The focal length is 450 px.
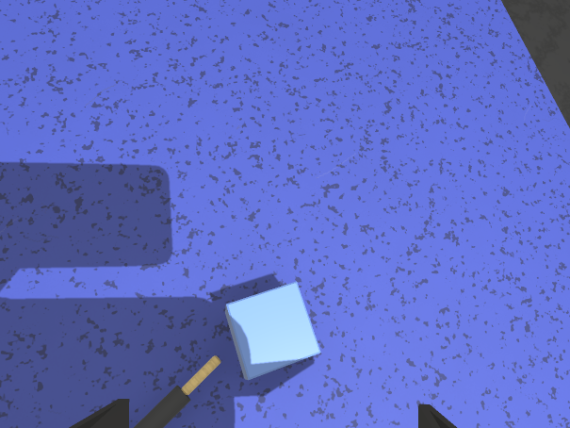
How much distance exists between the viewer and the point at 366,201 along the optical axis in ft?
0.732

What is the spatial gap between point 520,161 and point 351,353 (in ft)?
0.477

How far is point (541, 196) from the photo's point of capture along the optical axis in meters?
0.239

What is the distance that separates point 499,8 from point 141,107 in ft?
0.761

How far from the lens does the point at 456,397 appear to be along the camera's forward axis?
19.7 centimetres

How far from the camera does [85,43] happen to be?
23.0 cm

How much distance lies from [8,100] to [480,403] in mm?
256

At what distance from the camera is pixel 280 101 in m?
0.235

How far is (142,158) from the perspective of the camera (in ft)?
0.704

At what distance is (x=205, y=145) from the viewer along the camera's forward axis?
0.221 metres

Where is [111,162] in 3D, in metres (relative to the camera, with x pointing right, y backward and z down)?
(-0.080, -0.212, -0.024)

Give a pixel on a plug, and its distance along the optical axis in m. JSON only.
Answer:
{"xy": [171, 403], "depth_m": 0.175}

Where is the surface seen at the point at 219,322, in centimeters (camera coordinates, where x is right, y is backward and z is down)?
(-2.8, -19.5, 4.7)

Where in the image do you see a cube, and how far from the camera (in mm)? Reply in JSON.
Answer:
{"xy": [271, 330], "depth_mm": 169}

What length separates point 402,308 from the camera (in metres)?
0.208
